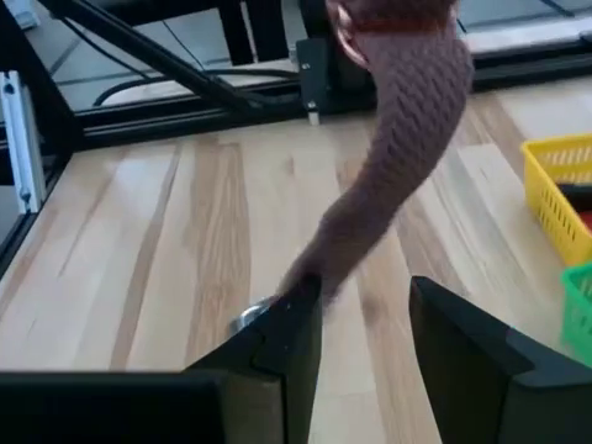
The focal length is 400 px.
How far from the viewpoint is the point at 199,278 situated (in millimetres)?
352

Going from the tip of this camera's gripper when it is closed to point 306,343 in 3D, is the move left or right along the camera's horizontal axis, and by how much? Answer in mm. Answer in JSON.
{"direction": "left", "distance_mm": 17}

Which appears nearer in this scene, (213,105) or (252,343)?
(252,343)

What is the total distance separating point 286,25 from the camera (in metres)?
0.869

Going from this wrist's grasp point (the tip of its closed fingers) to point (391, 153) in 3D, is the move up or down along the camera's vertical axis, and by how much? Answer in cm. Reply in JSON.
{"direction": "up", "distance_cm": 3.4}

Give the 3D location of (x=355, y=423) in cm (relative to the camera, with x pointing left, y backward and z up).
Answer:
(-3.8, -24.7, -12.6)

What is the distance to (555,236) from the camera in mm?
306

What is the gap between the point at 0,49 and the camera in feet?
1.457

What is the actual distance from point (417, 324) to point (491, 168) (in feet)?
1.146

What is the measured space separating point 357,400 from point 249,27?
0.846m

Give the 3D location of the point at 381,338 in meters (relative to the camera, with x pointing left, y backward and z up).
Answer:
(-0.062, -0.284, -0.084)

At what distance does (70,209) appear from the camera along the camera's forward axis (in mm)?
448

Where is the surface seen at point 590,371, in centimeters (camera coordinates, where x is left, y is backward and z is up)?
(-4.4, -5.6, -2.2)

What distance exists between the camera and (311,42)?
60.2cm

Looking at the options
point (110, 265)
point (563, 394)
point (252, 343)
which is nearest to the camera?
point (563, 394)

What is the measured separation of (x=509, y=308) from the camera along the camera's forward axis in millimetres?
282

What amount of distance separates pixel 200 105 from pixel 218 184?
15.4 cm

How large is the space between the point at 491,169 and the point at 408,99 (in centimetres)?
35.5

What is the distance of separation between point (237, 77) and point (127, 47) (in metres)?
0.189

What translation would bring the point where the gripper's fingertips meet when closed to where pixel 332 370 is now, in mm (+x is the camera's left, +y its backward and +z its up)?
(-6, -166, -83)

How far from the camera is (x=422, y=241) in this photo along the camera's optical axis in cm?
34.0

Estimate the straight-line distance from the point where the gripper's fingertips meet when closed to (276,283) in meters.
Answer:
0.231

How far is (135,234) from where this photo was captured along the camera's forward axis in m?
0.403

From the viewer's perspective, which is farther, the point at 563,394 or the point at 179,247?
the point at 179,247

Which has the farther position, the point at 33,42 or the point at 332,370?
the point at 33,42

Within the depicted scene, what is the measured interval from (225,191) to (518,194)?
290 millimetres

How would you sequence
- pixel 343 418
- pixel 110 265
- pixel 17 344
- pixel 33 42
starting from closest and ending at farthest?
pixel 343 418
pixel 17 344
pixel 110 265
pixel 33 42
